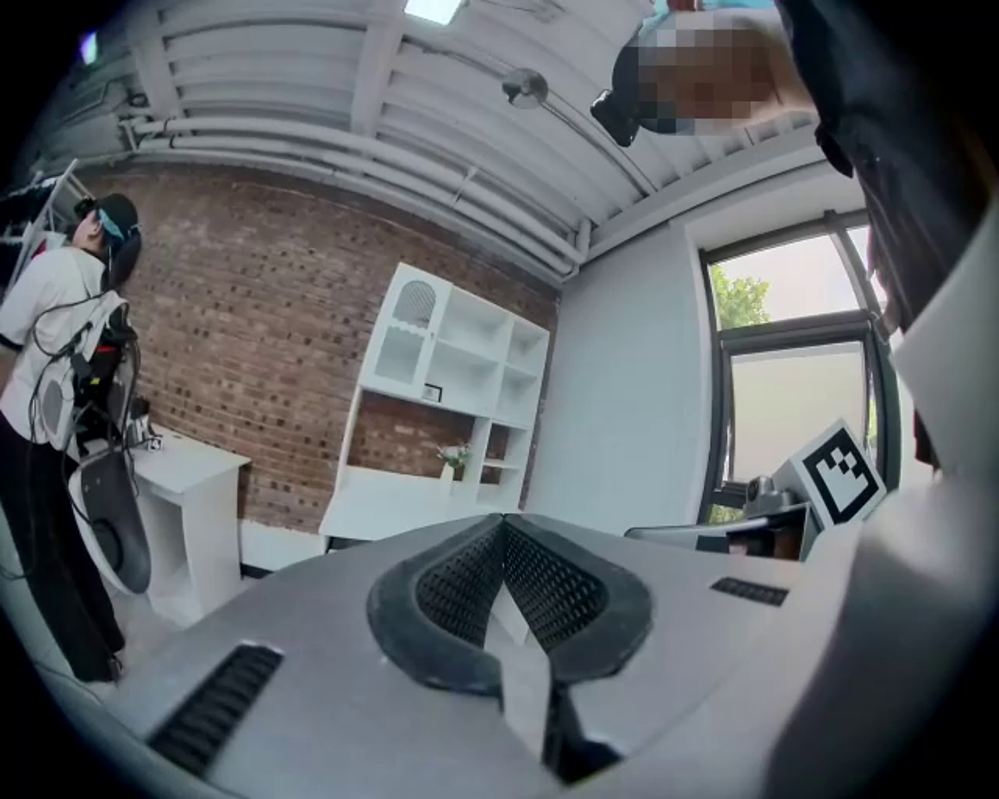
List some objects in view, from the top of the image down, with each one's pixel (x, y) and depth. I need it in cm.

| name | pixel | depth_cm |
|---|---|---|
| white shelf cabinet | [433, 340] | 112.3 |
| white desk | [367, 504] | 88.1 |

